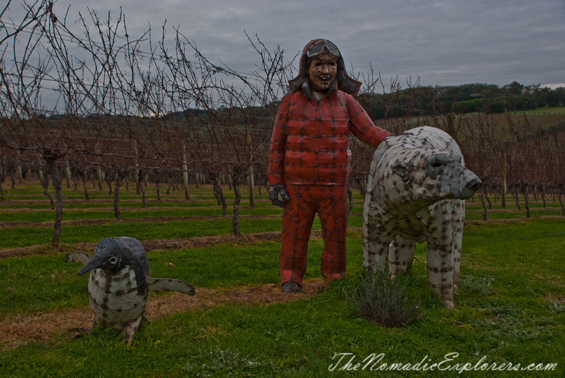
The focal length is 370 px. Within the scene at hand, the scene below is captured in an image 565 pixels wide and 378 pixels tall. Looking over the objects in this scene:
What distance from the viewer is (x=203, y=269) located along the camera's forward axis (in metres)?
5.68

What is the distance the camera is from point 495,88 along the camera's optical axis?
42.5 meters

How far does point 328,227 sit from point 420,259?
11.2ft

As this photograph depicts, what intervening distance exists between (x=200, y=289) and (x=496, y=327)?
3089 millimetres

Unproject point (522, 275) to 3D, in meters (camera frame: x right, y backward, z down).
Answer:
(3.51, -5.43, 1.27)

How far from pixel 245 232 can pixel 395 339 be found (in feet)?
25.4

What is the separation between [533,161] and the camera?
1892cm

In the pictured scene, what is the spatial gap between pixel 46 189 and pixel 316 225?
11399 mm

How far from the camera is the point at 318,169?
157 inches

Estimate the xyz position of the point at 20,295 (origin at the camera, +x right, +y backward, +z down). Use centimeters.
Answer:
(-290, -411, 118)

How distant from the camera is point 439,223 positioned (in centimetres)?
324

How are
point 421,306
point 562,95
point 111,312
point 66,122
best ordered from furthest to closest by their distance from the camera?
point 562,95 > point 66,122 > point 421,306 > point 111,312

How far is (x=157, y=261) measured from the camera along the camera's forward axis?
620cm

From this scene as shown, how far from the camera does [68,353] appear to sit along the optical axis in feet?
8.57

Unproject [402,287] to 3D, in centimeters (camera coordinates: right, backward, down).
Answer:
(106, -329, 87)

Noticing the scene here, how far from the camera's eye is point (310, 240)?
9094 millimetres

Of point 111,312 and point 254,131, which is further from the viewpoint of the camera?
point 254,131

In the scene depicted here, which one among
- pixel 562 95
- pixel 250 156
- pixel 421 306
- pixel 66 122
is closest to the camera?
pixel 421 306

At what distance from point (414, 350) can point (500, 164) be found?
1790 centimetres

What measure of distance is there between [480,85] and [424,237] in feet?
143

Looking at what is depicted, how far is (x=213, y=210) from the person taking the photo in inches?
630

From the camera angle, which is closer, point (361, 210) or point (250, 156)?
point (250, 156)

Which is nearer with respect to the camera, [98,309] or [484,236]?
[98,309]
